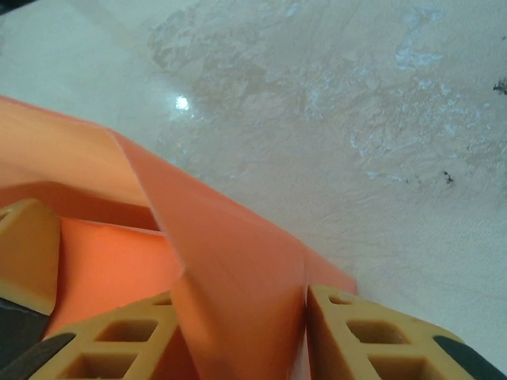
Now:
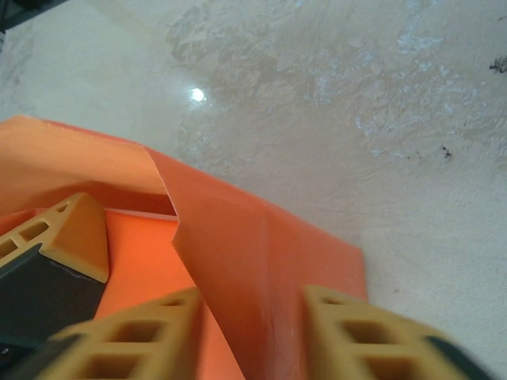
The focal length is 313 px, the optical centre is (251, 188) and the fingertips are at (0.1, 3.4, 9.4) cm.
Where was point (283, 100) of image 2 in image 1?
[271, 113]
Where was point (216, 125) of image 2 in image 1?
[198, 137]
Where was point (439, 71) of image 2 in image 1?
[439, 90]
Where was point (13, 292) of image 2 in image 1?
out of view
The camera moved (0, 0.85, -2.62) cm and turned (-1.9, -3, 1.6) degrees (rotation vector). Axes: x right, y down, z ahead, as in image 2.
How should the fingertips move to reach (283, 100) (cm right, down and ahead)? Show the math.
Match in image 1: (271, 113)
Lens distortion: small
With the camera's turn undone = (271, 113) rotated by (1.9, 3, -1.6) degrees = (285, 101)
Disparity in x = 285 - 283 = 2 px, too small to triangulate
Estimated depth ~ 29.8 cm
Right of the camera = (x - centre x) * depth / focal length = (283 - 251) * 29.8 / 313 = 3.0 cm
Down from the camera = (y - centre y) * depth / focal length = (100 - 188) * 29.8 / 313 = -8.4 cm
Offset = (right, down, depth) - fingertips = (3.0, -8.4, 29.8) - (0.1, 3.4, 9.4) = (2.9, -11.8, 20.4) cm
Is that point where the fingertips would close? no
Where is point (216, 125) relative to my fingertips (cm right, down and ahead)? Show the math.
Match in image 1: (198, 137)
Lens distortion: small
With the camera's turn undone = (198, 137) rotated by (1.9, 3, -1.6) degrees = (213, 128)
Disparity in x = 213 - 216 = -3 px, too small to triangulate
Estimated depth ~ 32.9 cm
Right of the camera = (x - centre x) * depth / focal length = (216 - 251) * 32.9 / 313 = -3.7 cm
Down from the camera = (y - centre y) * depth / focal length = (125 - 188) * 32.9 / 313 = -6.6 cm
Offset = (right, down, depth) - fingertips = (-3.7, -6.6, 32.9) - (0.1, 3.4, 9.4) = (-3.8, -10.0, 23.5) cm
Is that point where the fingertips would close? no
